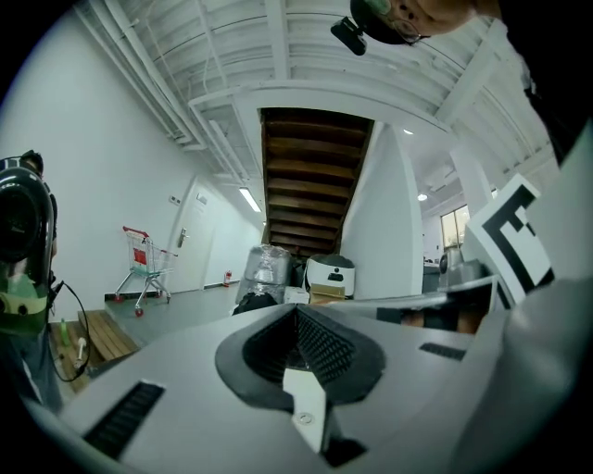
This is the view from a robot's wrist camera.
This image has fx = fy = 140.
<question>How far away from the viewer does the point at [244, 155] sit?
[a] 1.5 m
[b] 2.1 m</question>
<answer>b</answer>
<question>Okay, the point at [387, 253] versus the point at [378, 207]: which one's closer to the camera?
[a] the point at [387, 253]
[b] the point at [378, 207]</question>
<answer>a</answer>
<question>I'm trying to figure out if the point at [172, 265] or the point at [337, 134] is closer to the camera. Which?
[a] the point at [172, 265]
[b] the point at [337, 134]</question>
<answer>b</answer>
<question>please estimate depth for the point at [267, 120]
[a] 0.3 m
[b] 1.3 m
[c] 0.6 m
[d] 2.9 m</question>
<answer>b</answer>
